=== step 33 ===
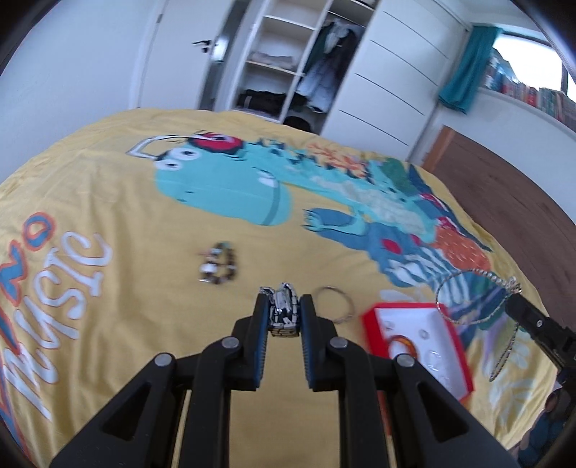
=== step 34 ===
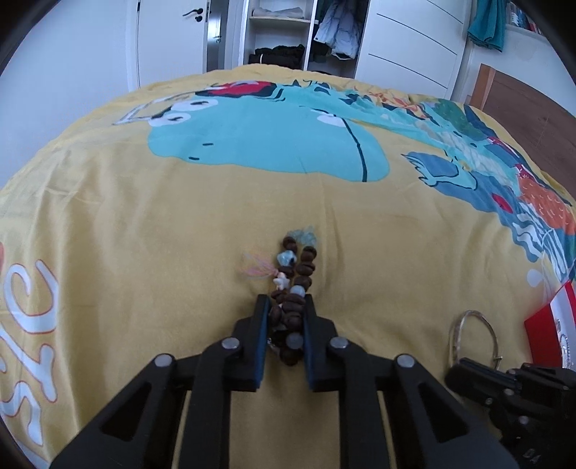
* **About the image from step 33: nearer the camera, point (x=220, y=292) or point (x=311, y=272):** point (x=220, y=292)
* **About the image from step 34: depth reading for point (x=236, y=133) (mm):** 238
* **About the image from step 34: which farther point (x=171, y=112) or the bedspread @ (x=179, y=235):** point (x=171, y=112)
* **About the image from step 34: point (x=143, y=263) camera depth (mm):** 118
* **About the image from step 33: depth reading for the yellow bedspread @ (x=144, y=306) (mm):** 227
